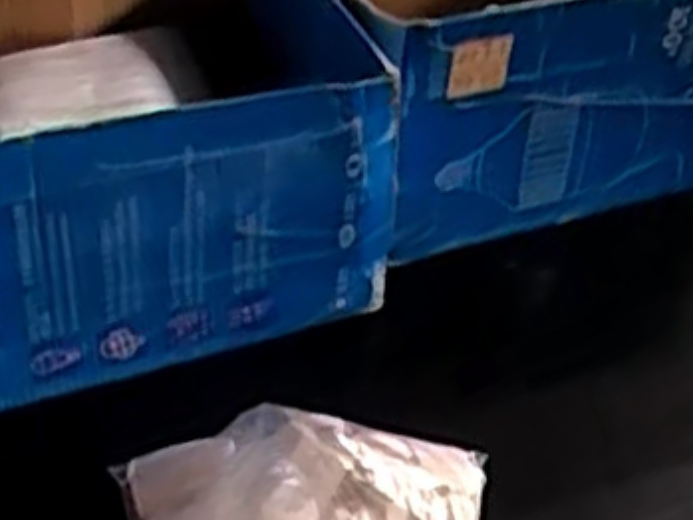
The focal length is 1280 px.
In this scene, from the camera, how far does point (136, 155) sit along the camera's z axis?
22.32 inches

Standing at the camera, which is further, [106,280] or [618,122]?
[618,122]

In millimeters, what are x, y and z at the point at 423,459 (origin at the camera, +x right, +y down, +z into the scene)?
(35, 89, 572)

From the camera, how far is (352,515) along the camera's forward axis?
0.528 metres

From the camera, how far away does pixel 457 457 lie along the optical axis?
60.2 centimetres

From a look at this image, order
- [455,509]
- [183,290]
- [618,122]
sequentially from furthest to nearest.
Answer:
[618,122] → [183,290] → [455,509]

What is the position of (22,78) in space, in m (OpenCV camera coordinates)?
(-0.165, -0.093, 0.657)

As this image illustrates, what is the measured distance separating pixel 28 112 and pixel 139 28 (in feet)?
0.375

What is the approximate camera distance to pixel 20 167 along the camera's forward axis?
546 millimetres

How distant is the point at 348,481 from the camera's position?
1.769ft

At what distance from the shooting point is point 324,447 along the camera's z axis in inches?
21.82

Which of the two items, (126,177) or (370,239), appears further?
(370,239)

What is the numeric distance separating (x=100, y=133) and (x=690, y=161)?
0.382 meters

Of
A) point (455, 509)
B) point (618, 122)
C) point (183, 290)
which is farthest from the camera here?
point (618, 122)

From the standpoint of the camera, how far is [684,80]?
0.726 meters

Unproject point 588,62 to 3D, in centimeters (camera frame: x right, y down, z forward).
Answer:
(13.1, -10.7, 68.7)

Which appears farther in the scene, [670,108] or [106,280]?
[670,108]

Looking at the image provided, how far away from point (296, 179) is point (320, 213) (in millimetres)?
27

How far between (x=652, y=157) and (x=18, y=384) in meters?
0.385

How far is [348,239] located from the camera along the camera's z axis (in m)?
0.644

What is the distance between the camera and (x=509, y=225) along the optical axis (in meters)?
0.741

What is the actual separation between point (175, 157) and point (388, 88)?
106 millimetres

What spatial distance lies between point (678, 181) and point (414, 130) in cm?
20.2
